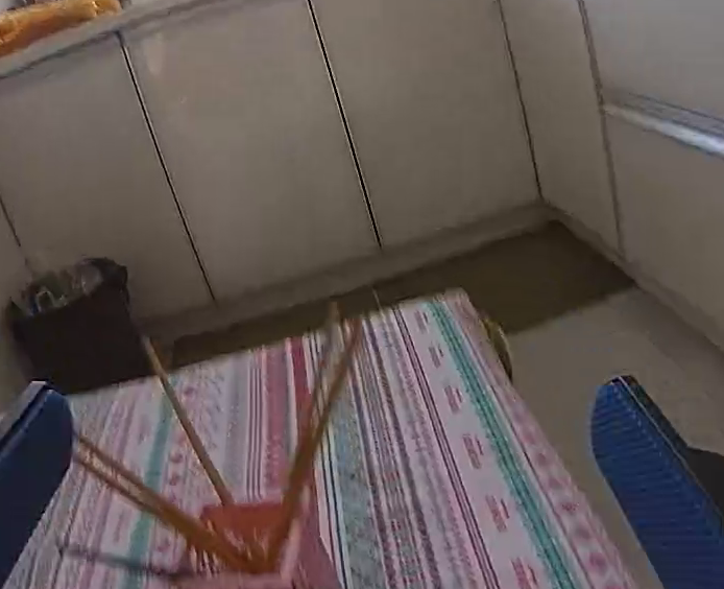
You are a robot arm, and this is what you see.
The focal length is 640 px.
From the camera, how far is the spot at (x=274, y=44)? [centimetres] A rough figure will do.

Approximately 125 centimetres.

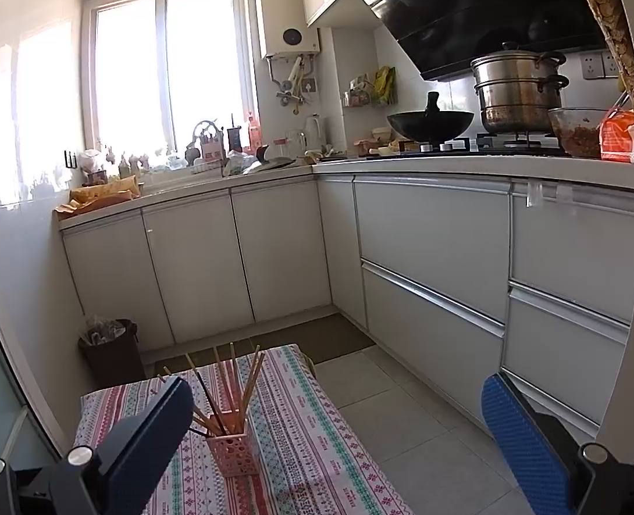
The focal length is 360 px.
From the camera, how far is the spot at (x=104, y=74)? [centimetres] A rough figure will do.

Approximately 175 centimetres.

